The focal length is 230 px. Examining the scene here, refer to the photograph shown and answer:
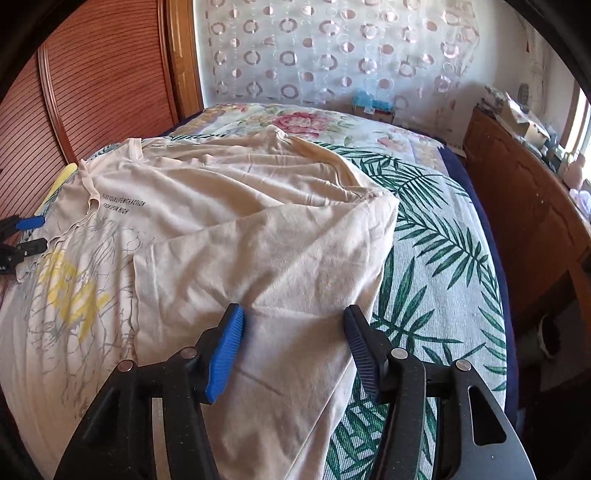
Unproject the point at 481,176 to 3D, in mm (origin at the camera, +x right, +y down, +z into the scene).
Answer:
(1311, -527, 1146)

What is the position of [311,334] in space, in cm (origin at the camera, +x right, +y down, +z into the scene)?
(0.9, 4.1, 10.8)

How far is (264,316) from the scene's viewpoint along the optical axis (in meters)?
0.113

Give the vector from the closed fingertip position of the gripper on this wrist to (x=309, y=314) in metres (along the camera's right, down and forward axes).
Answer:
(0.007, -0.005, -0.014)

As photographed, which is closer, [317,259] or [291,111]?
[317,259]

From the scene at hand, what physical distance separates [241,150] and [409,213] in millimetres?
184

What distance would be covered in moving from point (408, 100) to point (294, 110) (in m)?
1.009

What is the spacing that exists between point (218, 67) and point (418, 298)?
228.5cm

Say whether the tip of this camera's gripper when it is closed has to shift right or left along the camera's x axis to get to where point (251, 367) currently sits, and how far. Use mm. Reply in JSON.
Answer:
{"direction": "left", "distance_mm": 21}

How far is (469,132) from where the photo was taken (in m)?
1.266

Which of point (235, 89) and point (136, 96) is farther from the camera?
point (235, 89)

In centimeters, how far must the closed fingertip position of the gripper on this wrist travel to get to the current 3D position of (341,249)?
4.7

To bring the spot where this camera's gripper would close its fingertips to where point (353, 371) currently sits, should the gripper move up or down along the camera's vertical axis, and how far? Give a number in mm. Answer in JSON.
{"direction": "down", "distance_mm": 24}

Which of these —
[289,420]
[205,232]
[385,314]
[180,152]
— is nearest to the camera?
[289,420]

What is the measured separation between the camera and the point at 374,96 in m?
1.415

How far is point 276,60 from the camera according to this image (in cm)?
137.1

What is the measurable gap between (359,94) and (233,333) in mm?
1895

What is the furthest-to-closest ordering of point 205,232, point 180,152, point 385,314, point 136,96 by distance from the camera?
point 136,96 > point 180,152 > point 205,232 > point 385,314

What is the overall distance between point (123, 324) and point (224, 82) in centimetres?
221.9

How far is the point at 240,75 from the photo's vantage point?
1.522 meters

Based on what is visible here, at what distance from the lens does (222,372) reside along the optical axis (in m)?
0.078

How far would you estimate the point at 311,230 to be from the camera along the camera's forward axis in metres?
0.145

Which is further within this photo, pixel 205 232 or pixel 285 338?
pixel 205 232

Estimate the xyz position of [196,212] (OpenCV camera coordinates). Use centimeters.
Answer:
(-7.9, -3.2, 17.4)

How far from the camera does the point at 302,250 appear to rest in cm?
13.5

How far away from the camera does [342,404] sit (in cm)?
9.3

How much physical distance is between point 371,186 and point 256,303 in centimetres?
13.8
